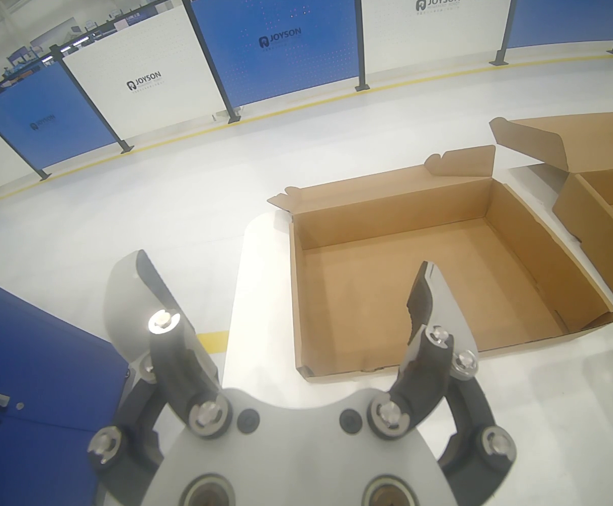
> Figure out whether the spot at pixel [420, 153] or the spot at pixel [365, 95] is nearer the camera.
The spot at pixel [420, 153] is closer to the camera.
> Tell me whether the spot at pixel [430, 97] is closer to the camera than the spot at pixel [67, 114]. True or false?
True.
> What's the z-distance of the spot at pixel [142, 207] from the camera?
The spot at pixel [142, 207] sits about 2.08 metres away.
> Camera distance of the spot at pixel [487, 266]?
0.34 metres, roughly.
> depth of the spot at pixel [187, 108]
Depth: 2.85 metres.
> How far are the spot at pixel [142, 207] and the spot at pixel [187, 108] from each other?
The distance is about 1.56 metres.
